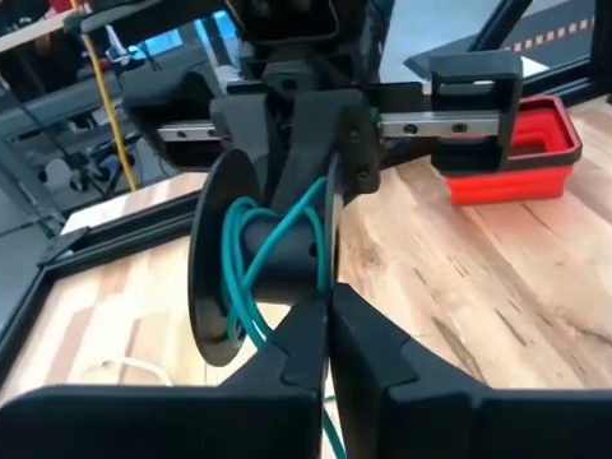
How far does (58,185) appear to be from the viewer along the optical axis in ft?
8.57

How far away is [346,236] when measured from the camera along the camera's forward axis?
42.8 cm

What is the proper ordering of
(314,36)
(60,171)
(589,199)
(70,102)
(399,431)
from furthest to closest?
(60,171) → (70,102) → (589,199) → (314,36) → (399,431)

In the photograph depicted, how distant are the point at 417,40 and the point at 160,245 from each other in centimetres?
300.4

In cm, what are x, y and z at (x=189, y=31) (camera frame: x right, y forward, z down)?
(-50.5, 176.3, -85.5)

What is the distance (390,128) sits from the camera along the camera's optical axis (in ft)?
0.61

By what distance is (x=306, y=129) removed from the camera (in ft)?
0.55

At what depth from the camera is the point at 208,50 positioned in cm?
194.2

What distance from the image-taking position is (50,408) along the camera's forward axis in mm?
33

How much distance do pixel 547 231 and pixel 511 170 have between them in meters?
0.06

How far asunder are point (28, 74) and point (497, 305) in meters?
2.47

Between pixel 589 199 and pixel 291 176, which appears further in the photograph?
pixel 589 199

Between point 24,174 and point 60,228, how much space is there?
0.37 metres

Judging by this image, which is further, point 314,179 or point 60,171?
point 60,171

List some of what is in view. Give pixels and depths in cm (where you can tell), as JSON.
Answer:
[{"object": "teal cord", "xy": [236, 273]}, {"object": "spool", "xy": [288, 242], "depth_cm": 12.5}]

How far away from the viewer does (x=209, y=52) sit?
1.95 meters

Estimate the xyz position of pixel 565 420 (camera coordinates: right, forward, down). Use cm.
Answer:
(2.2, 3.5, 1.6)

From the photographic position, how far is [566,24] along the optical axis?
2.32 metres
